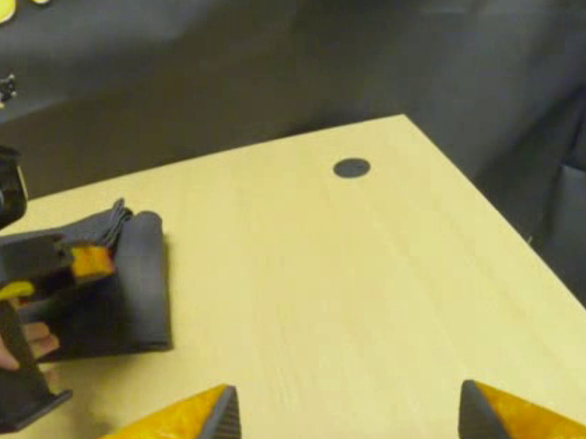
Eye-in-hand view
[request] Measure the jeans seen at (x=132, y=283) to point (x=448, y=278), straight line.
(a) 31.9 centimeters (b) 145.8 centimeters (c) 14.9 centimeters (d) 68.2 centimeters
[reply] a
[request] Compare the depth of the jeans seen at (x=132, y=283) and point (x=162, y=245); which is closer to the camera?
(a) the jeans seen at (x=132, y=283) (b) point (x=162, y=245)
[reply] a
[request] Is point (x=20, y=341) at less than 20 centimeters from the camera?
(a) Yes (b) No
[reply] b
[request] What distance is point (x=576, y=249) from the camera at?
(a) 82.4 centimeters (b) 139.6 centimeters (c) 48.7 centimeters
[reply] a
[request] what depth is point (x=448, y=278) at
(a) 20.8 centimeters (b) 38.9 centimeters
[reply] b
